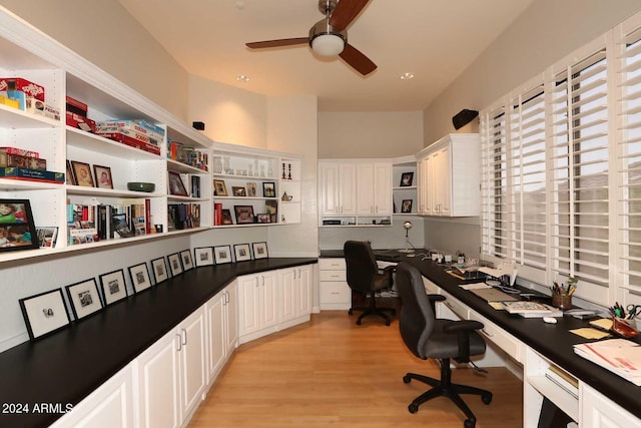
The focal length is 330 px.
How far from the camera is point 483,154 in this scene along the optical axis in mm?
3412

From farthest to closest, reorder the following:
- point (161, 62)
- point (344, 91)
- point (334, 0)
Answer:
point (344, 91)
point (161, 62)
point (334, 0)

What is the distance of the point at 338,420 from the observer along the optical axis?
239 centimetres

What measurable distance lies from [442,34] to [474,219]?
6.34 ft

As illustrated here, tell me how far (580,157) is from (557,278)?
0.85m

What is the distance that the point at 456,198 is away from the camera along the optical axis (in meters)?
3.59

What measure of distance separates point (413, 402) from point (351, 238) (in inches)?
128

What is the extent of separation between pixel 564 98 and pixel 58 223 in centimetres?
313

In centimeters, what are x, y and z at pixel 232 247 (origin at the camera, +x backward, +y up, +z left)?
(-429, -43, 114)

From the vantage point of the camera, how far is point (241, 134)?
177 inches

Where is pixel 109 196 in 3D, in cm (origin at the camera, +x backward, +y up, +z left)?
(-241, 12, 154)

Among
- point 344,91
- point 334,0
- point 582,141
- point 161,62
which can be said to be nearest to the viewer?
point 582,141

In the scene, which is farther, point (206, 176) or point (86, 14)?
point (206, 176)

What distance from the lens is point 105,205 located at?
2.09m

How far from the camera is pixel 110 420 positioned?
1438 millimetres

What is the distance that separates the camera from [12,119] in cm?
145

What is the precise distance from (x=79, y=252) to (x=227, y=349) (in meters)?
1.67

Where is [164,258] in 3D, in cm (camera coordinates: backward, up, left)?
(-319, -43, 151)

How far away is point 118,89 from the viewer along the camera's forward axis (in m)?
2.03

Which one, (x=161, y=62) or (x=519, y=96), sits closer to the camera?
(x=519, y=96)

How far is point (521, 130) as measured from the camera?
2744 millimetres

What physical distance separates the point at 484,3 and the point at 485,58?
87 centimetres

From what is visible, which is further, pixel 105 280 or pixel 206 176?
pixel 206 176
